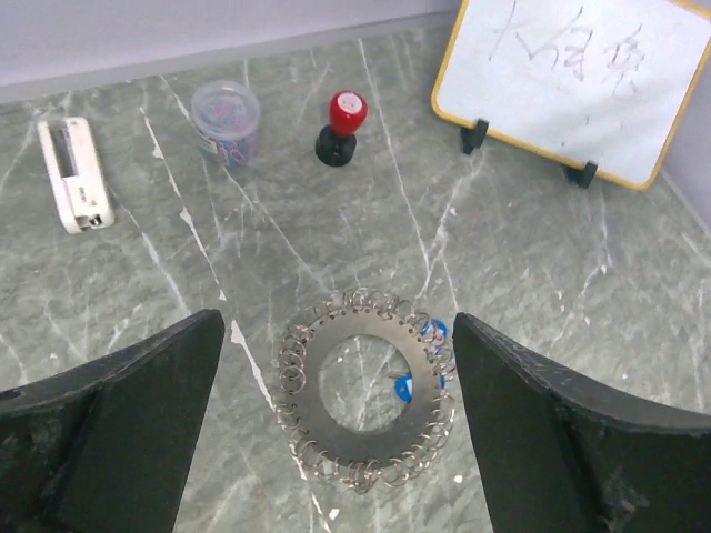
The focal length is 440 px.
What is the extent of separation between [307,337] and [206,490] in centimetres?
14.1

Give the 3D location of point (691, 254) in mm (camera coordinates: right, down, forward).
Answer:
(432, -19, 551)

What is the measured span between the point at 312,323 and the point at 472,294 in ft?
0.555

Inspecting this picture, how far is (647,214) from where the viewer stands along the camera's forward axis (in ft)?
1.826

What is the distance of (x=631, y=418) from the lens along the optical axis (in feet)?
0.207

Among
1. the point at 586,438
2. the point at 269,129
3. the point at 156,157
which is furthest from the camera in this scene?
the point at 269,129

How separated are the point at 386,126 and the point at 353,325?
0.240 meters

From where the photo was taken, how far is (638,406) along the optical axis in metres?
0.072

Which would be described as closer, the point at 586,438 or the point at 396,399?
the point at 586,438

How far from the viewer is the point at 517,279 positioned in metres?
0.467

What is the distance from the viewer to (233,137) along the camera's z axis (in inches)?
15.30

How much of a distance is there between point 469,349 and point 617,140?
50.9 centimetres

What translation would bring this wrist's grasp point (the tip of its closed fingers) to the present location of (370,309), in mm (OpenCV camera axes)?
(14, 19, 262)

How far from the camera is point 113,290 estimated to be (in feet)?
1.179

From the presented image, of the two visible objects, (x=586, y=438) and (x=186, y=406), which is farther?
(x=186, y=406)

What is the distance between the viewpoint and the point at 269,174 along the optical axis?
0.436m

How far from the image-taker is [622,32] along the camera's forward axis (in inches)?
19.38

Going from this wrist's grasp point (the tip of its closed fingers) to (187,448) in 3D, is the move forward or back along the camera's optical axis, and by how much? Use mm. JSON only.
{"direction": "back", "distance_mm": 28}

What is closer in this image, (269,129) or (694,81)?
(269,129)

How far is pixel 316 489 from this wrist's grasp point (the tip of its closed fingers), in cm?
25.1

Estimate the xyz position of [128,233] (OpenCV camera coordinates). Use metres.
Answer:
(-0.198, -0.031, 0.379)

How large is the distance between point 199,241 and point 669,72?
56.3 centimetres

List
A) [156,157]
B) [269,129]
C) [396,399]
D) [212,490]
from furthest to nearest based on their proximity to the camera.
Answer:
[269,129], [156,157], [396,399], [212,490]

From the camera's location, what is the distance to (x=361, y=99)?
407 millimetres

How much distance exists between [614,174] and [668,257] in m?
0.126

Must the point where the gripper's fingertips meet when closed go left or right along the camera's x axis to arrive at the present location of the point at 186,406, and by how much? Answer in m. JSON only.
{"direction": "left", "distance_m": 0.048}

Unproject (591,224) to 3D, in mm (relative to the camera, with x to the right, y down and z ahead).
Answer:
(288, -54, 525)
